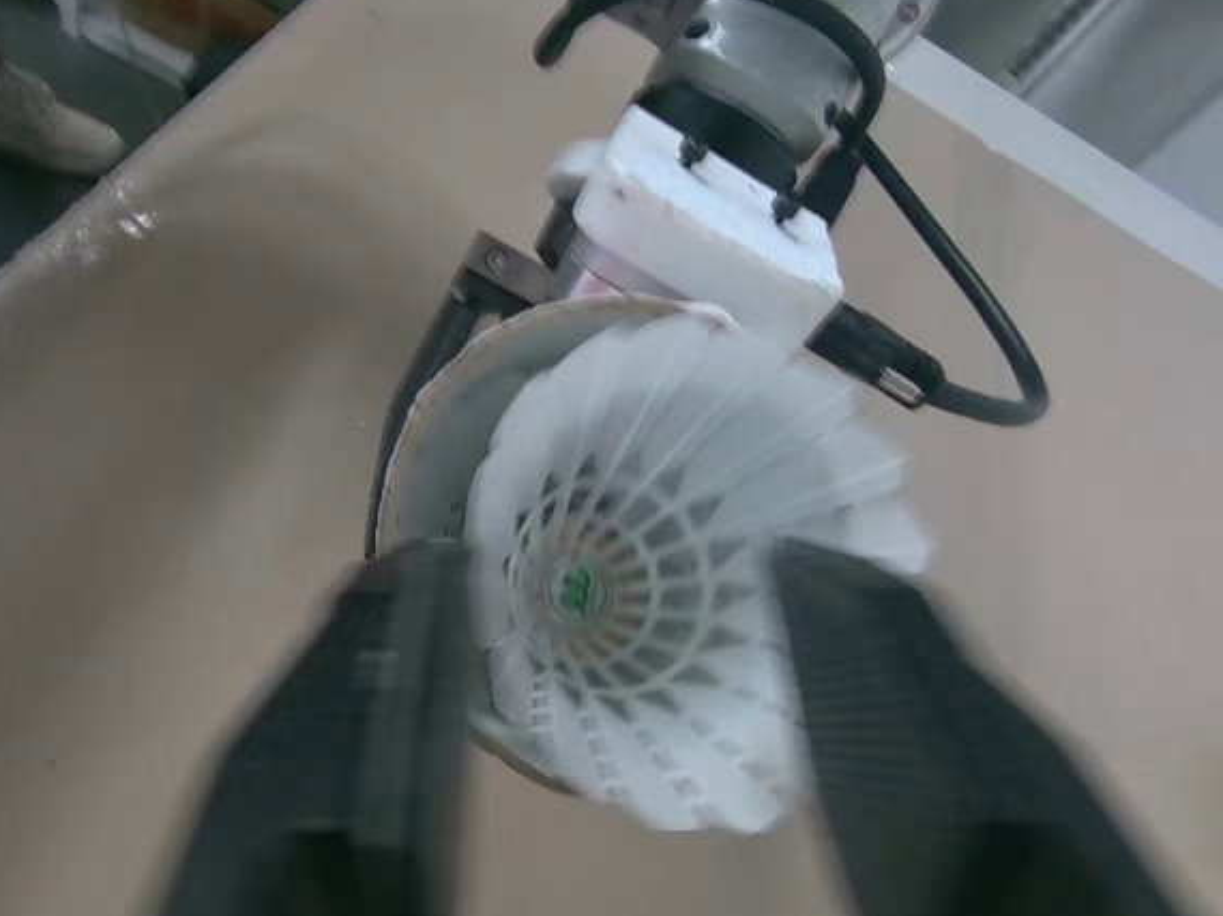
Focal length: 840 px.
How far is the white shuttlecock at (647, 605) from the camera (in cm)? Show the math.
Physical span ≈ 6.5 cm
Opposite edges: (554, 775), (785, 358)
Apparent span = sqrt((785 - 554)^2 + (775 - 358)^2) = 477 px
Distance = focal length * physical span / apparent span = 840 * 6.5 / 477 = 11.4 cm
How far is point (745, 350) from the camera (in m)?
0.117
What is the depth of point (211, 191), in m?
0.290
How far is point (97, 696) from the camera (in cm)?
19.8
